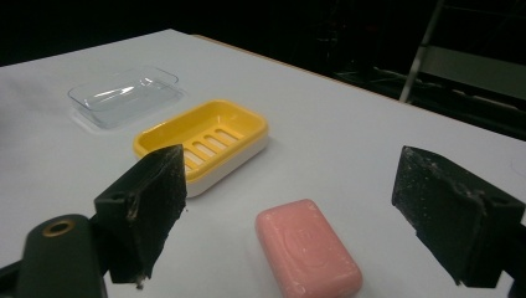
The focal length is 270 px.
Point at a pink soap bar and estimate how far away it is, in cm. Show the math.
Position in the image: (313, 265)
Edge pixels: (272, 268), (338, 240)
Span in the image = sqrt((338 - 272)**2 + (268 - 240)**2) = 72 px
Physical span ~ 5.1 cm
Distance from the camera = focal length * physical span / span in the image = 270 * 5.1 / 72 = 19.1 cm
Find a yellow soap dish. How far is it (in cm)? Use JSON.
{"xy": [220, 130], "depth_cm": 33.0}
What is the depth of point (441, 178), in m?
0.072
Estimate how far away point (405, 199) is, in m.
0.088
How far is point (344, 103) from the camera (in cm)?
41.6
